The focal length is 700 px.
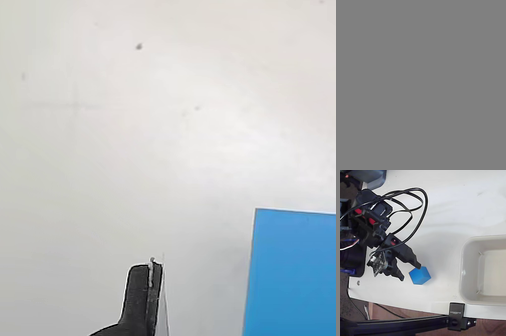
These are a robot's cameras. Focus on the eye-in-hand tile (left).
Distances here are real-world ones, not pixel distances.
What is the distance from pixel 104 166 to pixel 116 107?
0.021 meters

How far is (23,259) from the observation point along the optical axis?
0.219 m

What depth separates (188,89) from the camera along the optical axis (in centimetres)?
22.7

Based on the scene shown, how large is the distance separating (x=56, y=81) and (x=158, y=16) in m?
0.042

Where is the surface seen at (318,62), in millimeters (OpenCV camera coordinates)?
(49, -35, 223)

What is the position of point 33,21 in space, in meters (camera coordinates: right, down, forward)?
(-0.050, -0.054, 0.244)

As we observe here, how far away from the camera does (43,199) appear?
0.224 metres

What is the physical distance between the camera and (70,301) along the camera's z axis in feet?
0.697

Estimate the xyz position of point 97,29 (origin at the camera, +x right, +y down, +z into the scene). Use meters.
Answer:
(-0.025, -0.049, 0.239)

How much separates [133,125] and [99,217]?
0.105 feet

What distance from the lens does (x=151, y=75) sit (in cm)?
23.0

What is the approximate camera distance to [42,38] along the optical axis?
241 millimetres

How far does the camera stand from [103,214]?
0.219 m

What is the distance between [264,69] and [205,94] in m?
0.021

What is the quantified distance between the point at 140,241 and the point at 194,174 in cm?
2.7

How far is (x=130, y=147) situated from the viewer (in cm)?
22.4

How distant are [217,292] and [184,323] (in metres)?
0.014

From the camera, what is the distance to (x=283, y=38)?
0.747 ft
